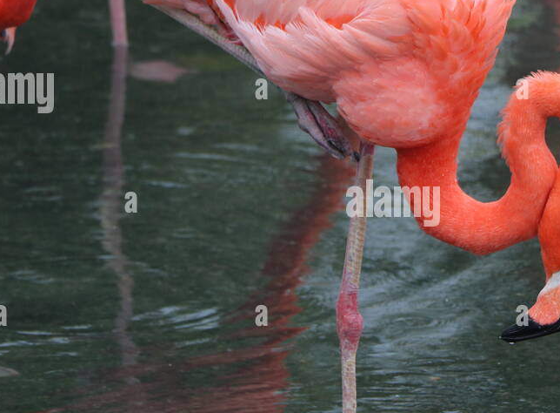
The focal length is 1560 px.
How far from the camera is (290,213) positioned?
6445 millimetres

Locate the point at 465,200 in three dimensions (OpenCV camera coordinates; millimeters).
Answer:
(519, -16, 4339)

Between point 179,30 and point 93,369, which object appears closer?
point 93,369

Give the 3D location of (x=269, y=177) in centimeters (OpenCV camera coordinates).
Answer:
(-5, -13, 679)

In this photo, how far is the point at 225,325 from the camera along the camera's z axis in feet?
18.0

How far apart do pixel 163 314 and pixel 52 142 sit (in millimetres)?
1896

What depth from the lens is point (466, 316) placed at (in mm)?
5420

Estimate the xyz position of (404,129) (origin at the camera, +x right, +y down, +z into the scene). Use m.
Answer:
(0.34, -0.21, 4.21)

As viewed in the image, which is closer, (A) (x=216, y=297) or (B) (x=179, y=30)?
(A) (x=216, y=297)

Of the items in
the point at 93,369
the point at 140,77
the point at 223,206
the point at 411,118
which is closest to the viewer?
the point at 411,118

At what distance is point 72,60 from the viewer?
829 cm

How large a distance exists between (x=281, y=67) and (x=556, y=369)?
1376 mm

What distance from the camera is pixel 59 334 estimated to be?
17.9 feet

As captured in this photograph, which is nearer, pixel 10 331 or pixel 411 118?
pixel 411 118

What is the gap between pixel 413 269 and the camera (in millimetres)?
5858

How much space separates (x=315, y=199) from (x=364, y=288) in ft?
3.06

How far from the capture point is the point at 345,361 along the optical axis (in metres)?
4.48

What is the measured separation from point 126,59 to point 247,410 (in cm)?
384

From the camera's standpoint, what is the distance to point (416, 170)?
4.37 metres

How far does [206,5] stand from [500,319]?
1496 mm

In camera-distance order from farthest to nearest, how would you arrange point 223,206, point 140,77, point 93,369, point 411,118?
point 140,77 > point 223,206 > point 93,369 > point 411,118

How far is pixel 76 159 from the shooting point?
7033 millimetres

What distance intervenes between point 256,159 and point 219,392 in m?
2.16
